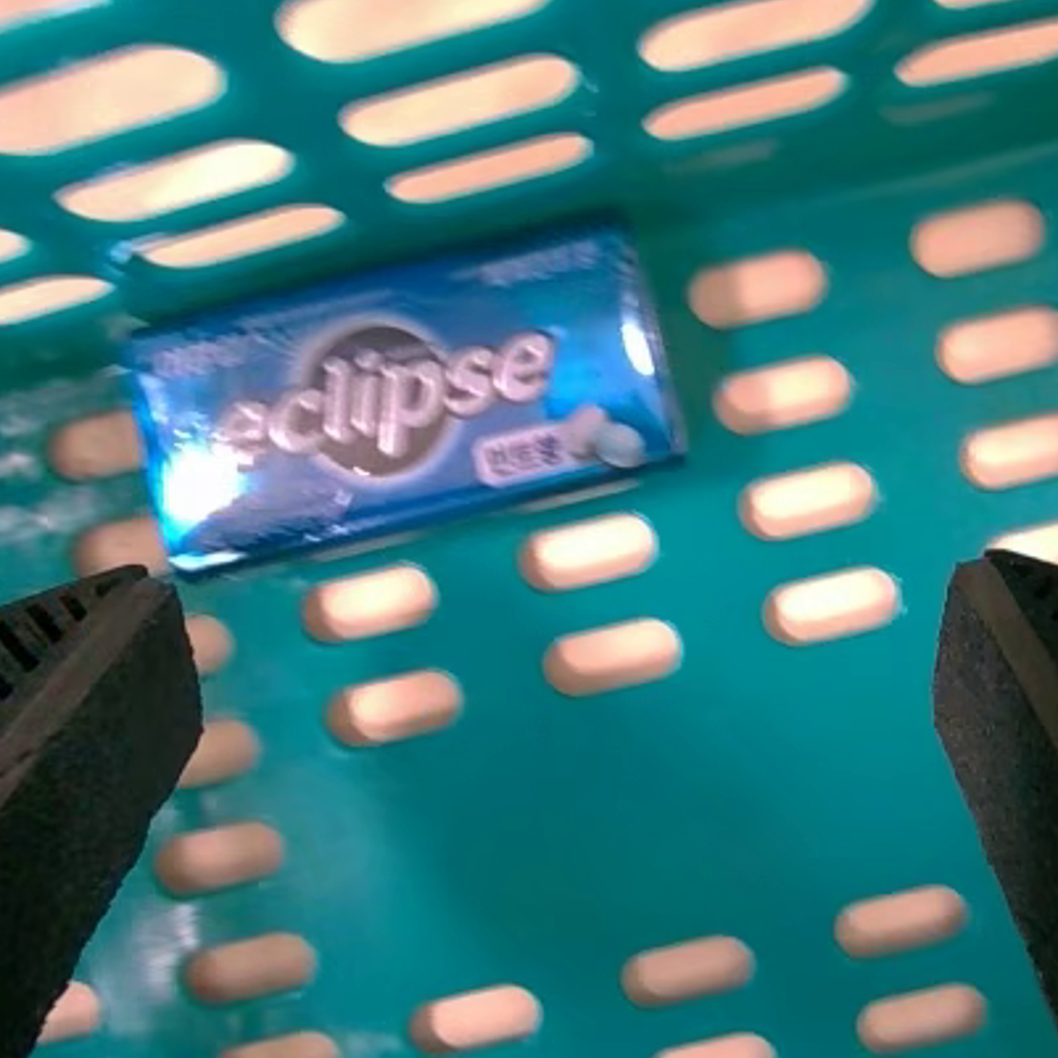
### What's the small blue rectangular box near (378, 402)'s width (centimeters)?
3.6 centimeters

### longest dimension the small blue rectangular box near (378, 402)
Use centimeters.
7.6 centimeters

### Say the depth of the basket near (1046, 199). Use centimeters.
16.8 centimeters

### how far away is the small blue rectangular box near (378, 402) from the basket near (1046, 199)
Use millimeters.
112 millimeters

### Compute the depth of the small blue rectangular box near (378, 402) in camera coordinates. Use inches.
5.8 inches

